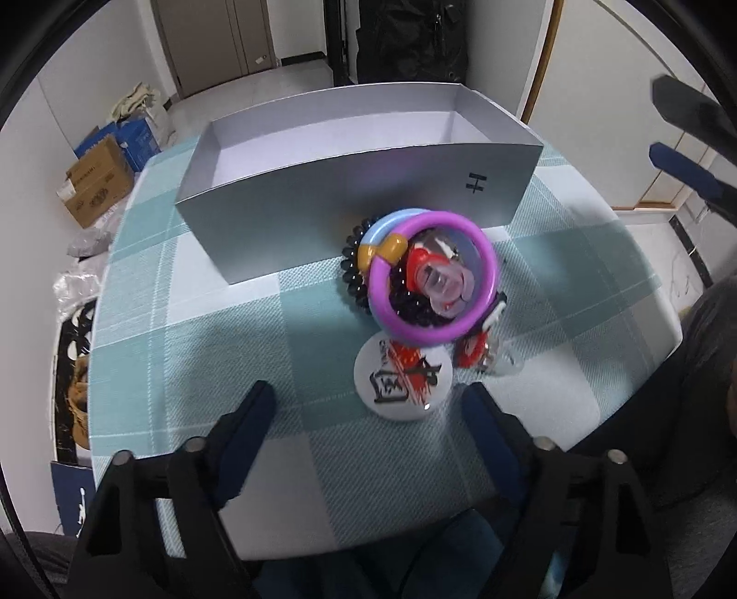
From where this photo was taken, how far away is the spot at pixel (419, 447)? 4.2 in
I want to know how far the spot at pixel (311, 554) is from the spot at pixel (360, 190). 6.3 in
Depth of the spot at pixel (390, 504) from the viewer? 3.8 in
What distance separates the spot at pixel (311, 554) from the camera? 3.4 in
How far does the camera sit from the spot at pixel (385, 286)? 4.2 in
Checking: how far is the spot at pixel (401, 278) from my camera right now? 4.4 in
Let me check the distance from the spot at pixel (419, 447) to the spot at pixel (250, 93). 78.3 in
